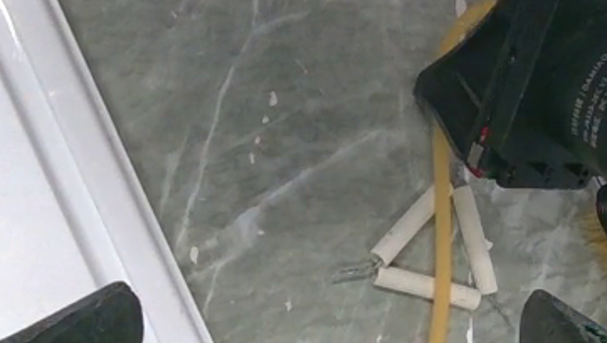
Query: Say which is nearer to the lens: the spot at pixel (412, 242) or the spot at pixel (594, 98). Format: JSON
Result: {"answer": "spot at pixel (594, 98)"}
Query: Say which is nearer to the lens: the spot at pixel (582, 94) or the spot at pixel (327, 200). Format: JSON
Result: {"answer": "spot at pixel (582, 94)"}
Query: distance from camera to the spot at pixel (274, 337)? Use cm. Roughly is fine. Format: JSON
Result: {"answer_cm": 33}
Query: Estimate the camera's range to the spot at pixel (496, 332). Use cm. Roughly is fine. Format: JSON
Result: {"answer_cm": 36}
